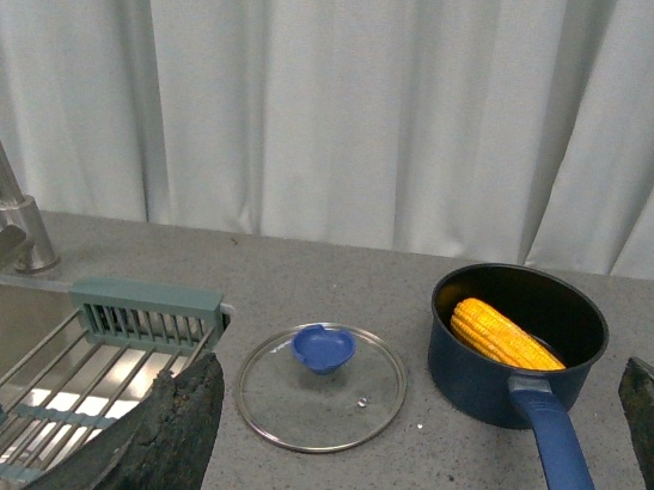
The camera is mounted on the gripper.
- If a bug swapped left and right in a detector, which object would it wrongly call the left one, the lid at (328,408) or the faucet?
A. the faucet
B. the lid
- B. the lid
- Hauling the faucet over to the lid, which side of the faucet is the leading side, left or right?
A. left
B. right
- B. right
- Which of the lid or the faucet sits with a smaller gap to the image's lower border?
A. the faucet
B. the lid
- B. the lid
